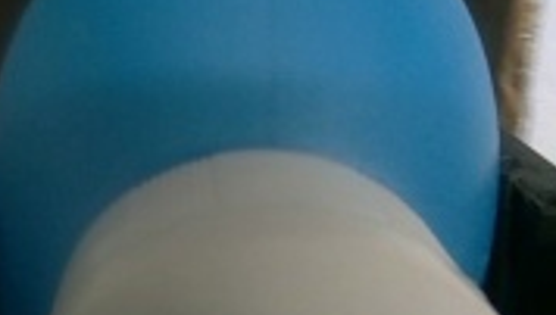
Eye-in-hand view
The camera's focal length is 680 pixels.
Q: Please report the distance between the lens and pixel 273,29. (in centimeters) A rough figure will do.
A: 7 centimeters.
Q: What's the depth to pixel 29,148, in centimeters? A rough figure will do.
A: 7 centimeters.
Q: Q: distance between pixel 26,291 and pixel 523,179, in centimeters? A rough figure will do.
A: 6 centimeters.
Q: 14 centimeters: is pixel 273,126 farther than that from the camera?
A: No.
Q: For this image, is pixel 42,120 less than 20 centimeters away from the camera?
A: Yes.
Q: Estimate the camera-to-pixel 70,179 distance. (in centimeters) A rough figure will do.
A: 7 centimeters.
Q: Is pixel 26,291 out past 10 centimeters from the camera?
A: No.
